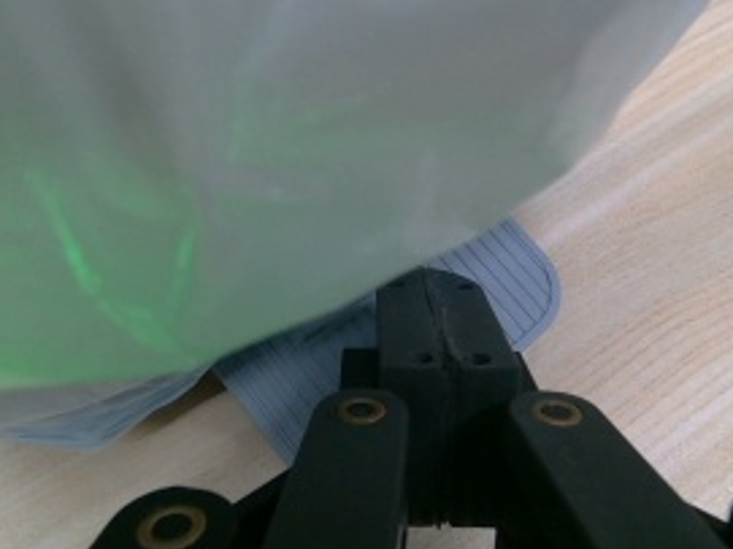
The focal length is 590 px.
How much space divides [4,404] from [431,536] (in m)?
0.08

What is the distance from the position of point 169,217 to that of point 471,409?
6.4cm

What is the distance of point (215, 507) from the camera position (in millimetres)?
60

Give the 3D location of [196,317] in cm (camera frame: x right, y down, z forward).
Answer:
(-3.0, 0.8, 10.2)

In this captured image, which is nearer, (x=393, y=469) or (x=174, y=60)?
(x=393, y=469)

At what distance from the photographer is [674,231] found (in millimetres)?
148

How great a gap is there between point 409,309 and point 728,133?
0.13 metres

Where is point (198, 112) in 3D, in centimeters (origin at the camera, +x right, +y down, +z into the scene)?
(-3.1, -3.0, 10.8)

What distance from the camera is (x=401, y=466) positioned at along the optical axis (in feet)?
0.20

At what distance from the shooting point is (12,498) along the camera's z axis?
11.2cm

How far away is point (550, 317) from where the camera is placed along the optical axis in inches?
4.98

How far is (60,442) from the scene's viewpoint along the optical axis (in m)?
0.11

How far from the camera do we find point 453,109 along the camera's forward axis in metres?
0.13

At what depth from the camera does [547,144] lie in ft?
0.50

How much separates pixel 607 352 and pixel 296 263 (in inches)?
2.87

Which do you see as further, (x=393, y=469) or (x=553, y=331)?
(x=553, y=331)

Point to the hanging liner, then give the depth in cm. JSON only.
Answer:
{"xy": [179, 141], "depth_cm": 10.8}
